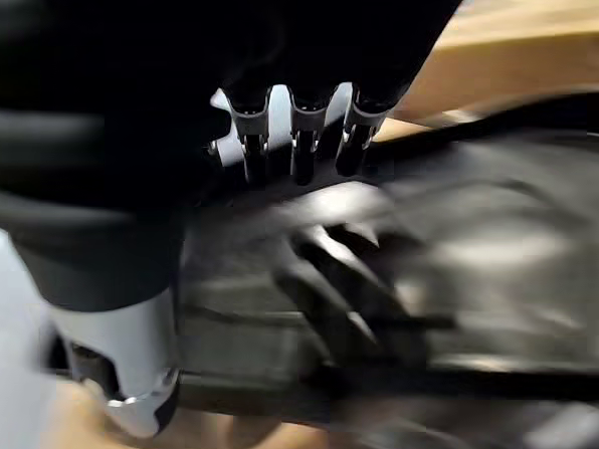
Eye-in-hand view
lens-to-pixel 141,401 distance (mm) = 76
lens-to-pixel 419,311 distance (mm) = 176
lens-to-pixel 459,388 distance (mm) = 142
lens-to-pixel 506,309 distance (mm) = 163
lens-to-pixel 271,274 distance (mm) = 219
